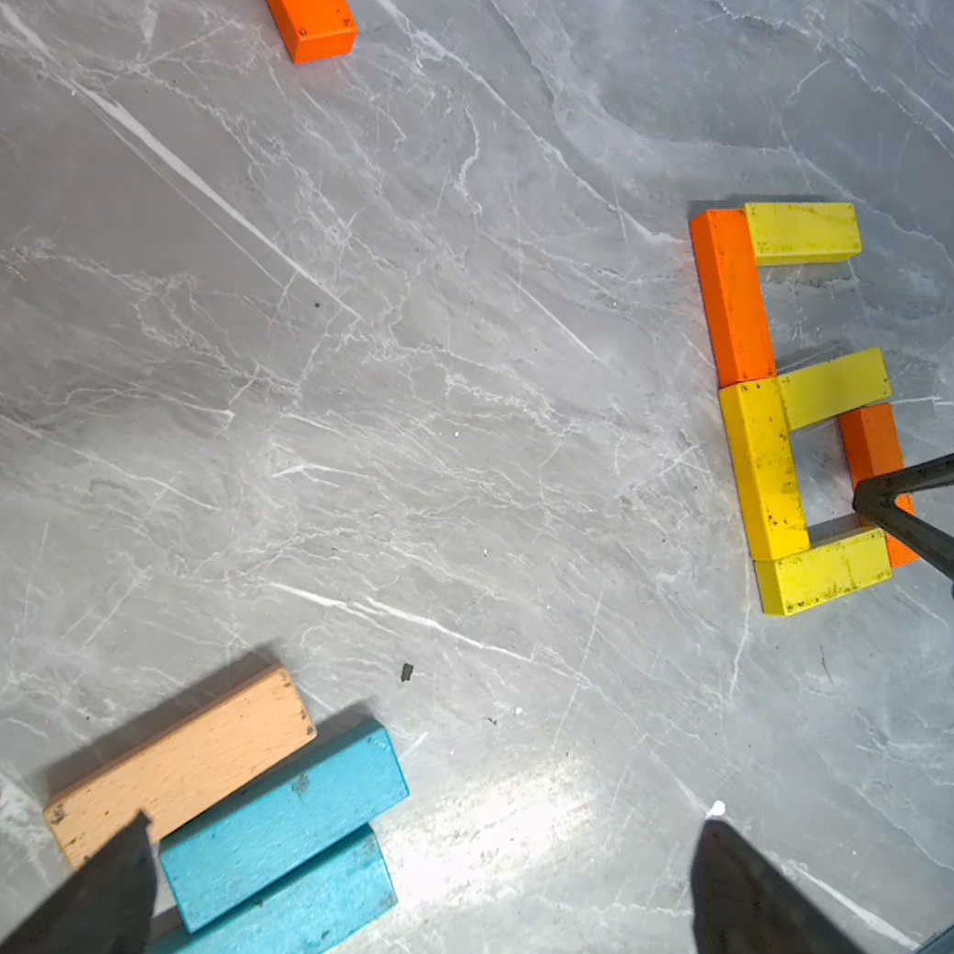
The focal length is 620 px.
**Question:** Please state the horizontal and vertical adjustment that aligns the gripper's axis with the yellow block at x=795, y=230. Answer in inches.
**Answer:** Right: 8.3 inches, then up: 2.4 inches

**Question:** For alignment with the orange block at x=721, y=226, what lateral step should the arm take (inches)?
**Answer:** Right: 6.3 inches

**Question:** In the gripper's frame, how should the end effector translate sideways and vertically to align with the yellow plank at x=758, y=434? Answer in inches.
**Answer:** Right: 7.0 inches, then down: 1.2 inches

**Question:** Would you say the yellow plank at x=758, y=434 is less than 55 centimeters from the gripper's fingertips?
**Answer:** Yep

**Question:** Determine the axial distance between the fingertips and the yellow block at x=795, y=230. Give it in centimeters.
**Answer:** 32.2 centimeters

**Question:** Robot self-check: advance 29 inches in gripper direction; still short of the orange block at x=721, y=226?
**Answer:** Nope

